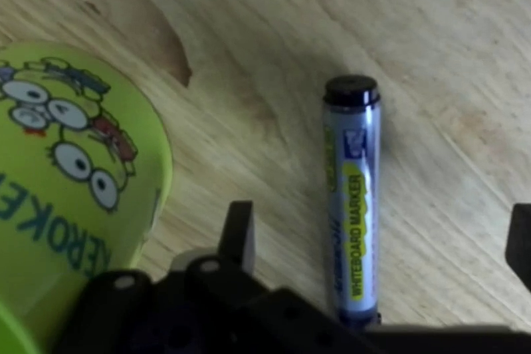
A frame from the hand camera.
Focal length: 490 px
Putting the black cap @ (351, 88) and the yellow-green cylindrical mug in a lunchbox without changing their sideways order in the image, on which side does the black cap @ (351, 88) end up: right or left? right
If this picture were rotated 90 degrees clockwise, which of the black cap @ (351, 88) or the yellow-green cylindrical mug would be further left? the yellow-green cylindrical mug
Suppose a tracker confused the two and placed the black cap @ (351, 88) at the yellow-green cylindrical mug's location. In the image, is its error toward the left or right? left
